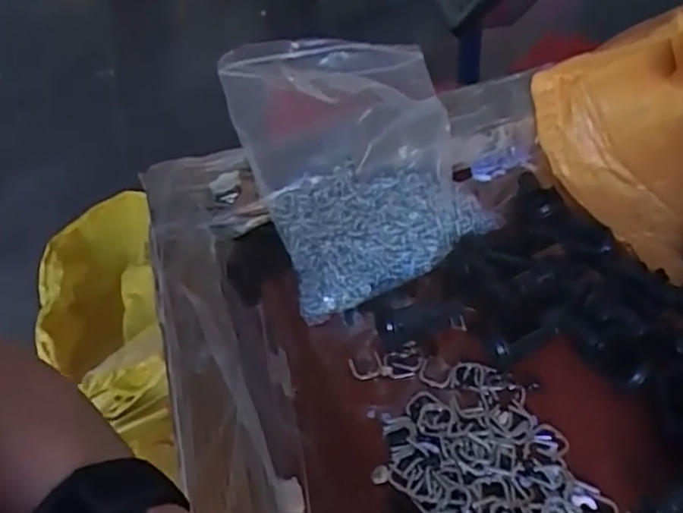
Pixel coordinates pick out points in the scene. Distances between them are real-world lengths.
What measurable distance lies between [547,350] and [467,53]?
0.793 meters

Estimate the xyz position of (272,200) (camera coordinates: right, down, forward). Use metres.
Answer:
(-0.051, -0.041, 0.451)

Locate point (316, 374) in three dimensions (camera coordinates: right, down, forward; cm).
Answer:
(-1.5, 7.2, 36.9)

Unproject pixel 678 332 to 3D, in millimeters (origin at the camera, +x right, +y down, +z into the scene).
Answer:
(180, 40, 326)

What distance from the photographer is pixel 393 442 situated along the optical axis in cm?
32.9

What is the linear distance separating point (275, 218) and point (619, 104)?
289mm

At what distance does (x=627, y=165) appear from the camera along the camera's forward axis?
46.4 centimetres

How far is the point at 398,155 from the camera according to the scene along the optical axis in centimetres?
45.3

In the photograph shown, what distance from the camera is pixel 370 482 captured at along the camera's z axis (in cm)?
31.3

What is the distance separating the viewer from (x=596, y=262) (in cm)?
37.2

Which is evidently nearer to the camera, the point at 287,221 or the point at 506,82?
the point at 287,221

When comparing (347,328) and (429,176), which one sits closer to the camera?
(347,328)

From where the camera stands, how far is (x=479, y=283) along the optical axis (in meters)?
0.380

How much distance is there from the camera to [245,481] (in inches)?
11.85

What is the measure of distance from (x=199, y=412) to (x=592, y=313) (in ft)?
0.757

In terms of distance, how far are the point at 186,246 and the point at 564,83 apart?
0.318m

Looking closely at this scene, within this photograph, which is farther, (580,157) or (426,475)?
(580,157)

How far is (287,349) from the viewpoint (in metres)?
0.389

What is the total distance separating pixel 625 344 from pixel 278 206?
24.7 centimetres

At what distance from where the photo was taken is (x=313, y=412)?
1.153ft

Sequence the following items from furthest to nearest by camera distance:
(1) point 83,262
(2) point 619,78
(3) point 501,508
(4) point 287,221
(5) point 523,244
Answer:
(1) point 83,262, (2) point 619,78, (4) point 287,221, (5) point 523,244, (3) point 501,508

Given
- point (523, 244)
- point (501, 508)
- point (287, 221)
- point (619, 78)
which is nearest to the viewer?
point (501, 508)

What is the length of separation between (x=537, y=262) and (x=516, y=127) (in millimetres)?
143
